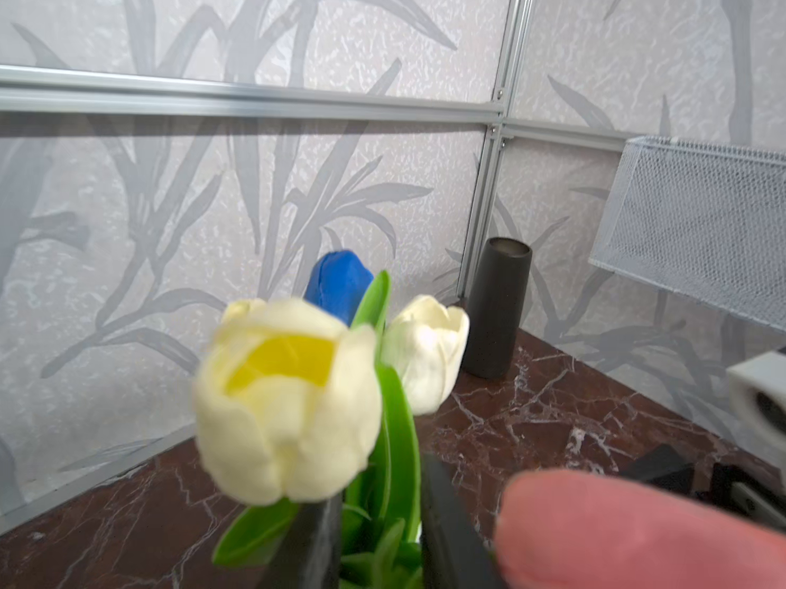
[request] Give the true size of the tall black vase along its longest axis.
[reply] Roughly 21.9 centimetres.
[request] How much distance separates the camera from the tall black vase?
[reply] Depth: 54.5 centimetres.
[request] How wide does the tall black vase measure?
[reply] The tall black vase: about 8.4 centimetres.
